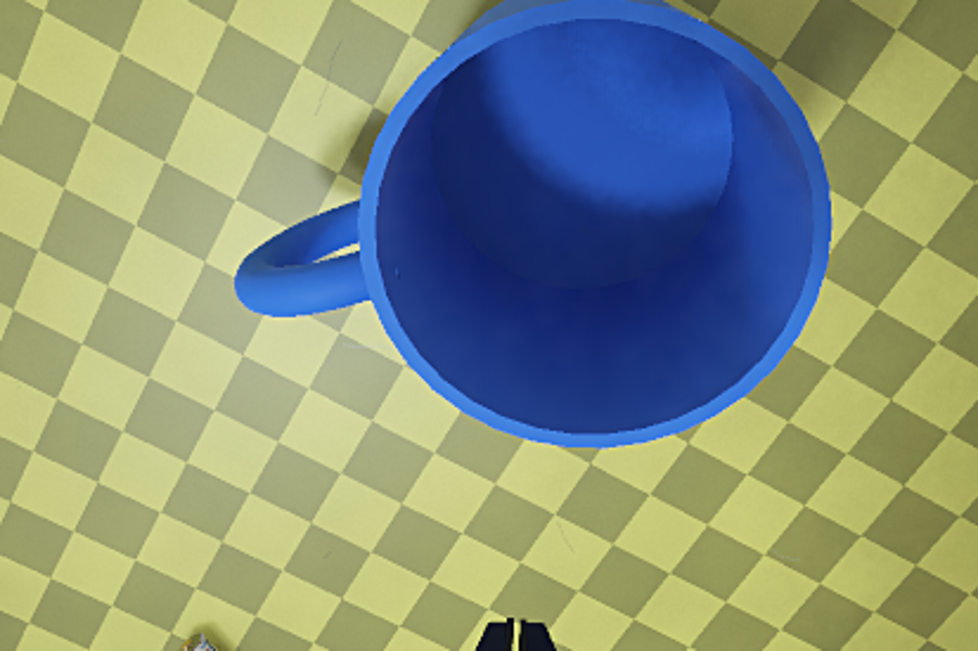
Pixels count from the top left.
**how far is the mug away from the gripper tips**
13 cm

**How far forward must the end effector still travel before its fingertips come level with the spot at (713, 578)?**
13 cm

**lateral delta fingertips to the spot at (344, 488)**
left by 5 cm

